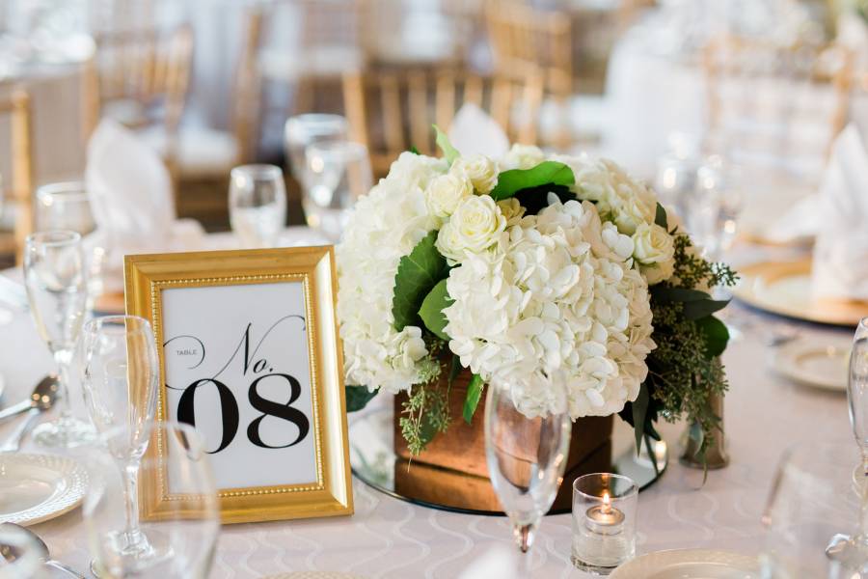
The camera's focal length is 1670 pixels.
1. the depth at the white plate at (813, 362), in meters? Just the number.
1.81
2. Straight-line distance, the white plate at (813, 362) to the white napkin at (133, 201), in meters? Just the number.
0.84
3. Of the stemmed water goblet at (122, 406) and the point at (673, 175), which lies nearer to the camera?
stemmed water goblet at (122, 406)
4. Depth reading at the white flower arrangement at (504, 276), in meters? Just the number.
1.37
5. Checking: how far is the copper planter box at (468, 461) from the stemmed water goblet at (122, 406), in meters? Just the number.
0.33
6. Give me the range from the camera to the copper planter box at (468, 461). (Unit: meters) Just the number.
1.50
